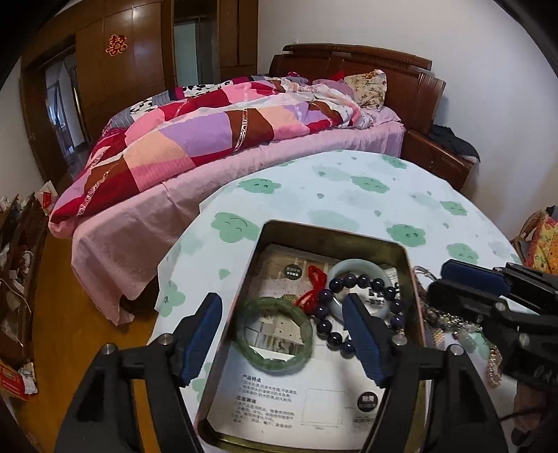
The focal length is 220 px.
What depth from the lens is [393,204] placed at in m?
0.311

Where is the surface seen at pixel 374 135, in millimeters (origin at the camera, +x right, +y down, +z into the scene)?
(540, -612, 1057)

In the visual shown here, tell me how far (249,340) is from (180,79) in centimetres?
397.9

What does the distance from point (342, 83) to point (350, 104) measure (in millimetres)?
463

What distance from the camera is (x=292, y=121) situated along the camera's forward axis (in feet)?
2.823

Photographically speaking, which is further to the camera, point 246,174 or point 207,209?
point 246,174

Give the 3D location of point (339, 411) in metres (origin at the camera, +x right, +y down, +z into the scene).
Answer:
(0.046, 0.134, 0.123)

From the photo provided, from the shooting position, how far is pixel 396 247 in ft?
0.652

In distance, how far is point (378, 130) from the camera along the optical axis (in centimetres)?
108.9

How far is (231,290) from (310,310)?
0.256 feet

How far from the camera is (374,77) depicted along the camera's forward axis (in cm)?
115.9

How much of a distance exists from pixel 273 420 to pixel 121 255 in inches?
27.73

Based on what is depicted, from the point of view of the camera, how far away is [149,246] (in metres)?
0.630

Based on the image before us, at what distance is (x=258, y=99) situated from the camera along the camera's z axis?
0.915 m

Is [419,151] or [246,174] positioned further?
[419,151]

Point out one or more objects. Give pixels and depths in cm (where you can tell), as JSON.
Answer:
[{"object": "red cord", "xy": [316, 284]}, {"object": "dark purple bead bracelet", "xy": [349, 279]}, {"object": "patchwork quilt", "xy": [209, 139], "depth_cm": 66.4}, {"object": "open metal tin", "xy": [408, 258]}, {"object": "dark green bangle", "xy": [274, 335]}]

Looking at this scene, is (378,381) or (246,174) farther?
(246,174)

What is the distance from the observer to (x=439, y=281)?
0.100m
